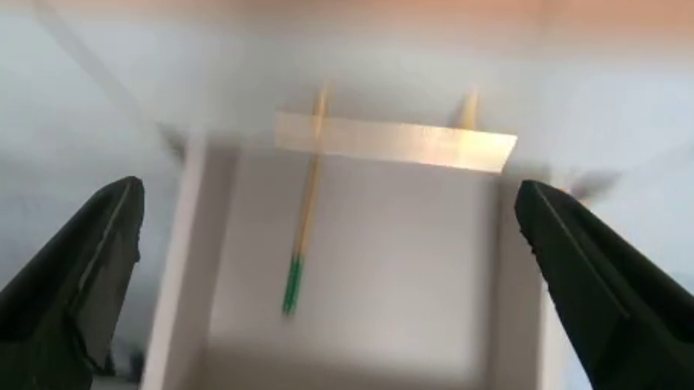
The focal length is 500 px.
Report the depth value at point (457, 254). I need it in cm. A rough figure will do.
about 57 centimetres
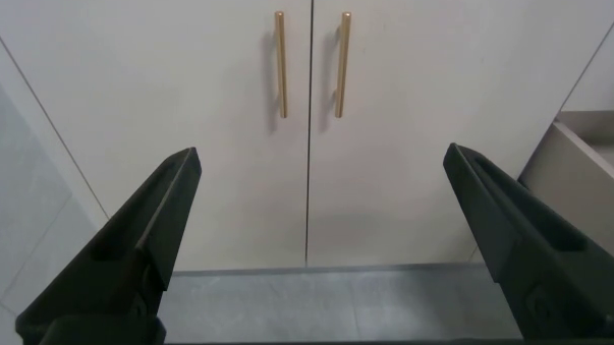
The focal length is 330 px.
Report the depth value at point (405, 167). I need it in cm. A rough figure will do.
about 60 centimetres
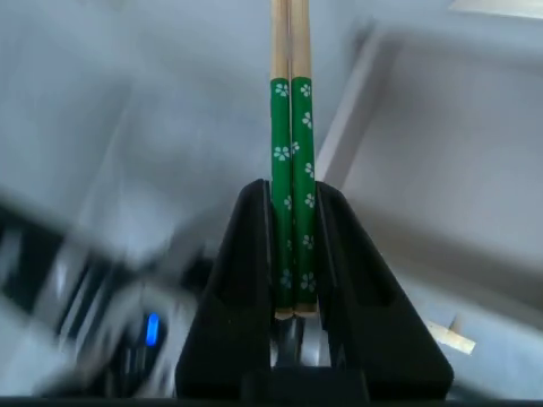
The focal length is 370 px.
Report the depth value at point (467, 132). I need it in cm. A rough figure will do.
about 56 centimetres
